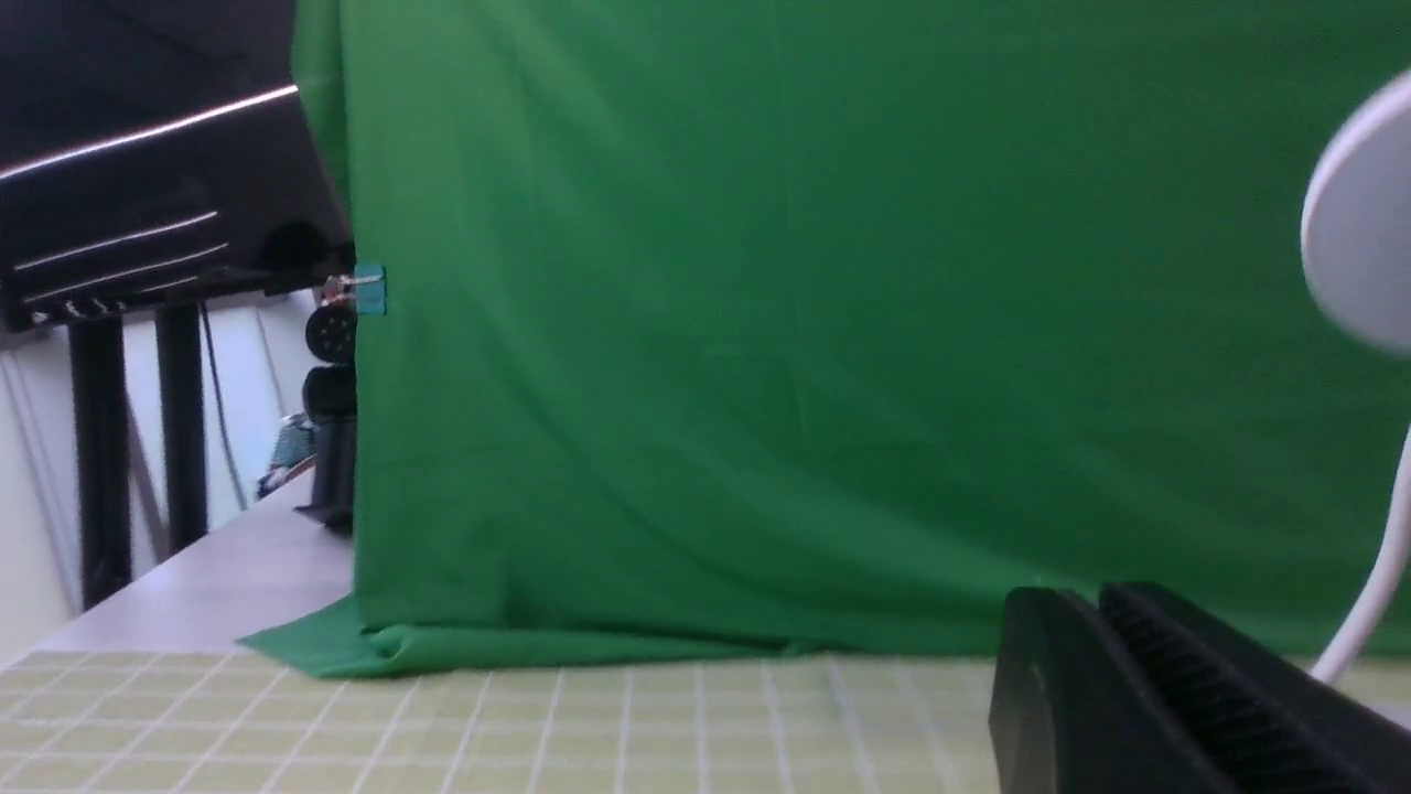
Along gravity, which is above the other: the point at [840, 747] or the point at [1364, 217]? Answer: The point at [1364, 217]
